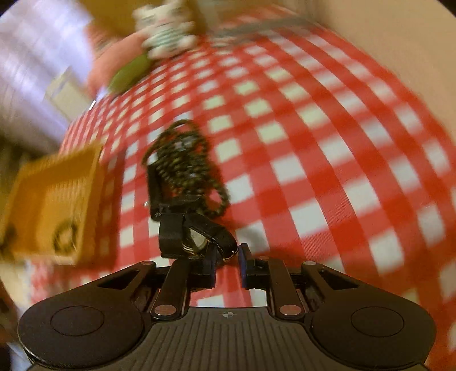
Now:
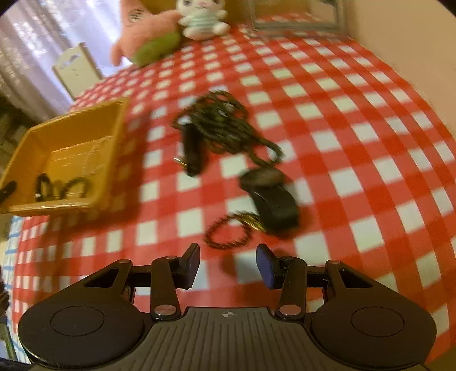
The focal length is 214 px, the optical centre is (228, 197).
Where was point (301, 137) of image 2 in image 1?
[259, 169]
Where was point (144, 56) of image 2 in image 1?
[120, 84]
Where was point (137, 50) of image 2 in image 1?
[111, 80]
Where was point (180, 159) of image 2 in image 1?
[147, 204]
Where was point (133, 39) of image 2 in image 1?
[104, 71]
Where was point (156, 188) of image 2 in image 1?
[132, 233]
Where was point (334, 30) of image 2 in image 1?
[303, 20]
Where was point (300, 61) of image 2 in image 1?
[266, 68]
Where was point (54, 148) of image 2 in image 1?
[45, 191]
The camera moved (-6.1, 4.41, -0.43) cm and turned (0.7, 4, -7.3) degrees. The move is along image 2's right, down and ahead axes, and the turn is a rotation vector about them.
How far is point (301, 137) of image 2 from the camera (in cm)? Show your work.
Match in image 1: (259, 169)
Lens distortion: too large to triangulate
Depth by eye ≈ 22.6 cm
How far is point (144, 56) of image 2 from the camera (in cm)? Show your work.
Match in image 1: (120, 84)
Lens distortion: too large to triangulate
Depth by eye ≈ 45.4 cm
